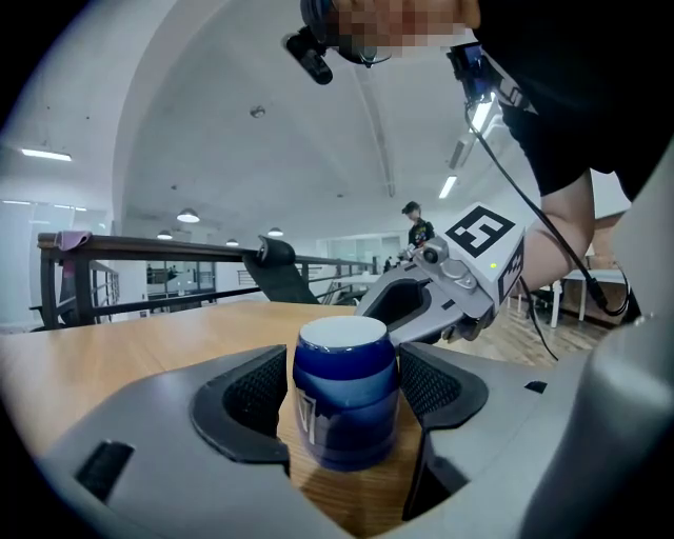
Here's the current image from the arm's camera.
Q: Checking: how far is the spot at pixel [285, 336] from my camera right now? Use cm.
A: 29.9 centimetres.
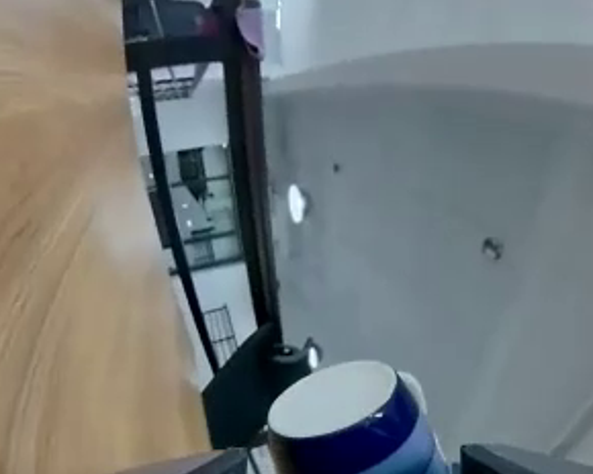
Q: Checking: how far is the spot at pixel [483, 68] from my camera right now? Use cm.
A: 133.2 centimetres.
